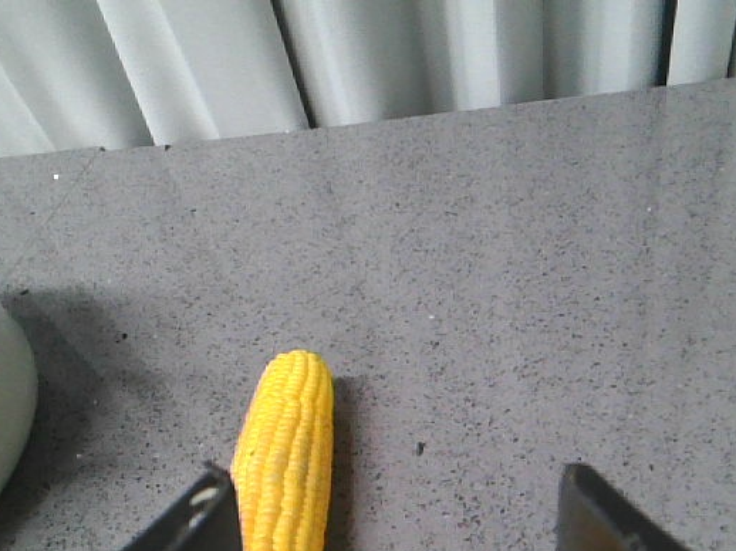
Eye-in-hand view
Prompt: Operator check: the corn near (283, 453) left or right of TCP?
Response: Left.

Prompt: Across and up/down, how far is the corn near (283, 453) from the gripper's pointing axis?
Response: Left by 4.8 centimeters, then down by 9.3 centimeters.

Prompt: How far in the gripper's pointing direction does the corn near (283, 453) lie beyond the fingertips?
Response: Approximately 17.6 centimeters.

